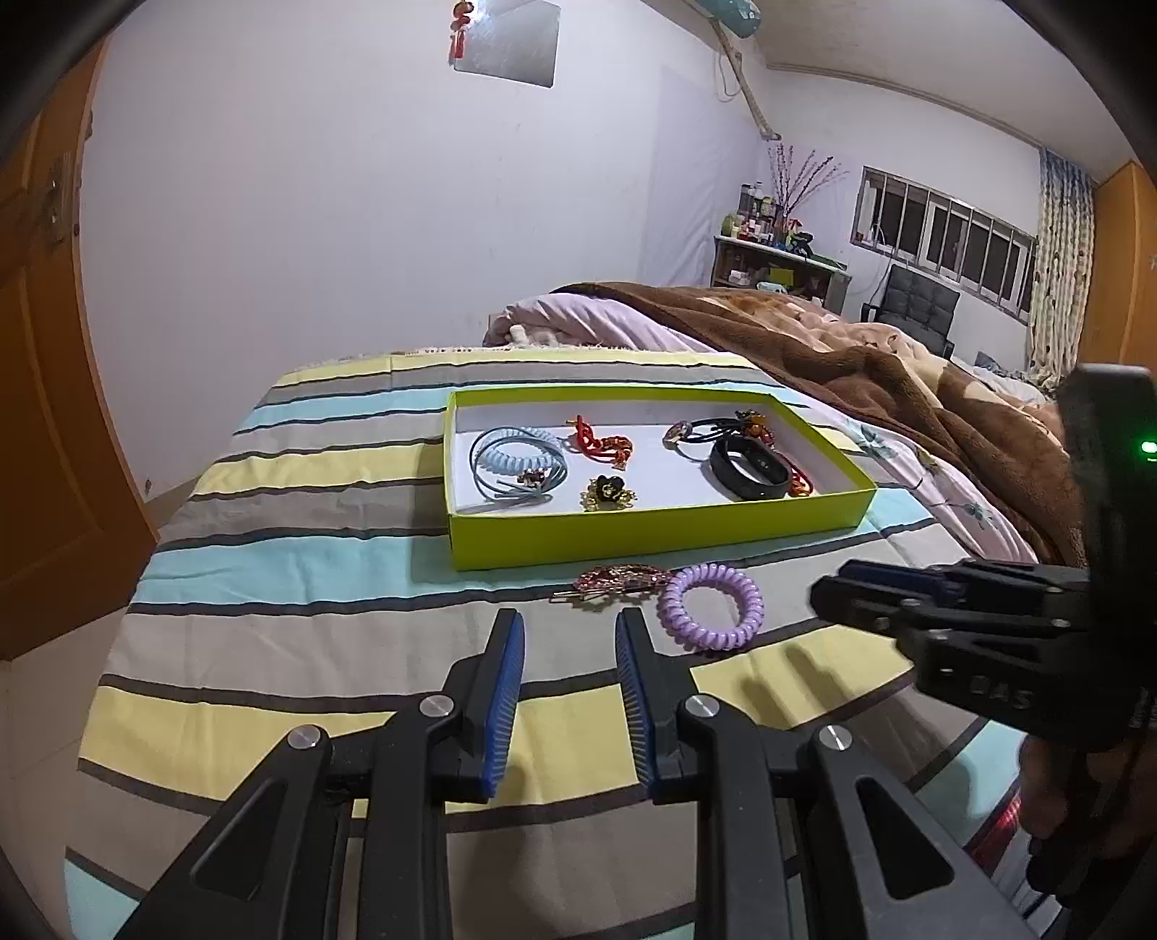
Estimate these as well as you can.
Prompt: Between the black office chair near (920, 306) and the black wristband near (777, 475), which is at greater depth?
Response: black office chair

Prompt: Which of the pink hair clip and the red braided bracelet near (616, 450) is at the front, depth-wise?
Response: pink hair clip

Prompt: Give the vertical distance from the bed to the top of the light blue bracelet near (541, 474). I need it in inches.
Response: 0.7

